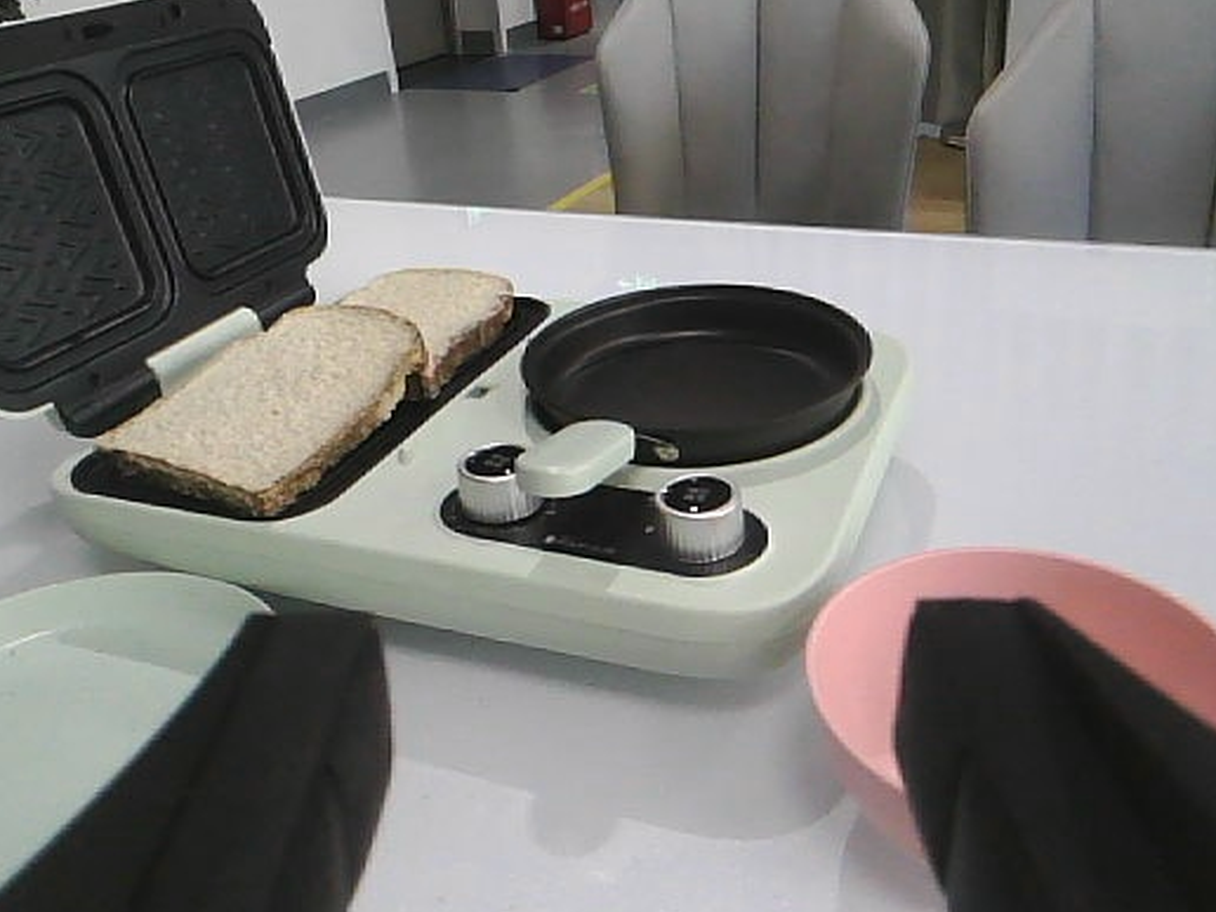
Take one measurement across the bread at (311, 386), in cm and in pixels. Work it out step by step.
Physical size ≈ 13.3 cm
Endpoints: (171, 487), (403, 321)
Size in the image = √((403 - 171)² + (487 - 321)²) = 285 px
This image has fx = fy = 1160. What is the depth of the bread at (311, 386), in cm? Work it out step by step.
Depth = focal length × physical size / size in the image = 1160 × 13.3 / 285 = 54.1 cm
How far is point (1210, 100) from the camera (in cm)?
122.0
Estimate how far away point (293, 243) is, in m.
0.692
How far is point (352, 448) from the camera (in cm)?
51.9
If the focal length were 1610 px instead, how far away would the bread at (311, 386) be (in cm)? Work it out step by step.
Depth = focal length × physical size / size in the image = 1610 × 13.3 / 285 = 75.1 cm
